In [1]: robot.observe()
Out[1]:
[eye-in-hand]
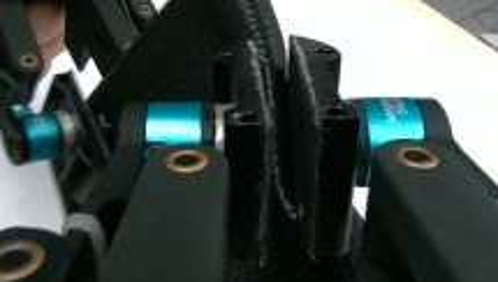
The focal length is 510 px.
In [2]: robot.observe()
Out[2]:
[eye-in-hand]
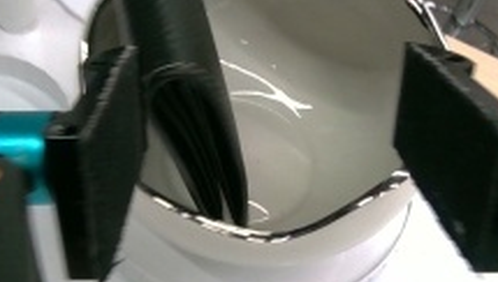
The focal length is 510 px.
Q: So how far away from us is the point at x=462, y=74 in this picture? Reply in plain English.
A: The depth is 9.4 cm.
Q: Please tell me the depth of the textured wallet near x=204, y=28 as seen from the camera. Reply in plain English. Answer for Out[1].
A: Somewhere near 13.5 cm.
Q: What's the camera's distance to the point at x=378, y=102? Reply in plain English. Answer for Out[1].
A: I'd estimate 9.4 cm.
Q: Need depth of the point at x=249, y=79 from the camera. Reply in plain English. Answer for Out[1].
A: About 10.0 cm from the camera.
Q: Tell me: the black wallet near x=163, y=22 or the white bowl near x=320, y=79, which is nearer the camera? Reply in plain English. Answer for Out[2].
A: The black wallet is closer.
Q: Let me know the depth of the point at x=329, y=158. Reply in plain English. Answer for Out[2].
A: About 22.7 cm from the camera.
